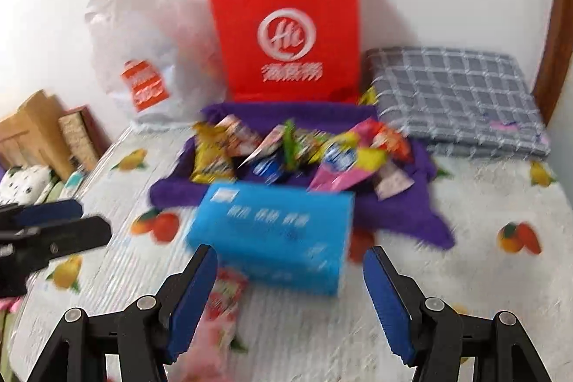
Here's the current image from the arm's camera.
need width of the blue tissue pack ~3.9 in.
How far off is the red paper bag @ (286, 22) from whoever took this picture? ~13.8 in.
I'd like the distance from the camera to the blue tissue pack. ~9.2 in.
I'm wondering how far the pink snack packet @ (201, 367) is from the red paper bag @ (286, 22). ~17.2 in.
